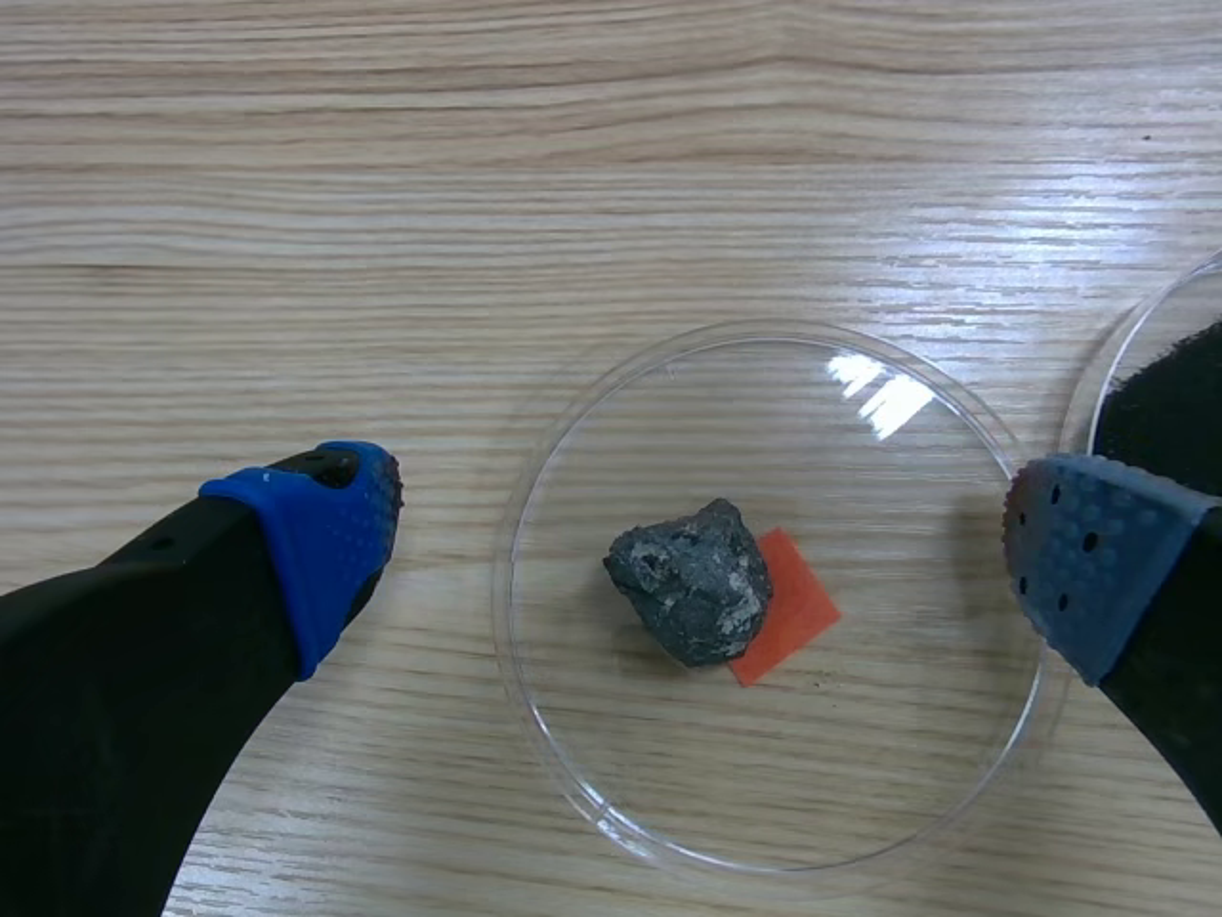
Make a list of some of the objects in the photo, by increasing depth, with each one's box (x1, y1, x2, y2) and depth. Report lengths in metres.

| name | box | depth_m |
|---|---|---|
| dark gray rock | [603, 499, 773, 667] | 0.115 |
| black powder | [1094, 321, 1222, 497] | 0.124 |
| clear petri dish | [493, 321, 1060, 898] | 0.126 |
| clear petri dish | [1060, 252, 1222, 453] | 0.127 |
| orange paper square | [729, 529, 840, 686] | 0.128 |

